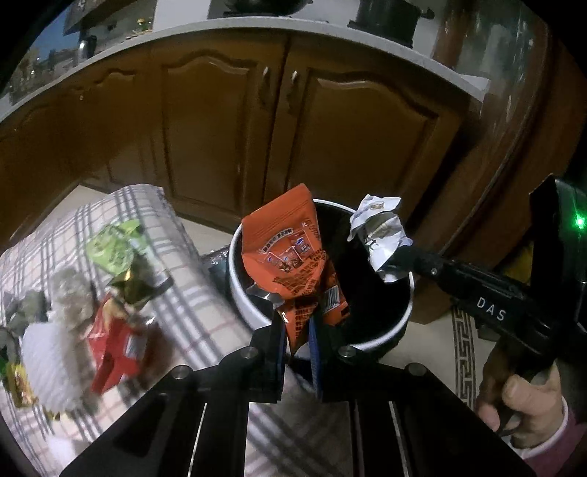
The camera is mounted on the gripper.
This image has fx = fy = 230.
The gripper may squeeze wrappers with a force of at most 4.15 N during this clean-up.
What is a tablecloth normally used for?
It is used to cover and protect a table.
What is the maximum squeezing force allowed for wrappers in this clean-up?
The maximum squeezing force allowed is 4.15 N.
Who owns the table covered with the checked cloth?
Can't tell from the photo.
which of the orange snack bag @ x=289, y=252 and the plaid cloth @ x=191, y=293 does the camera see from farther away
The plaid cloth.
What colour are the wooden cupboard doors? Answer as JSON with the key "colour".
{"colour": "brown"}
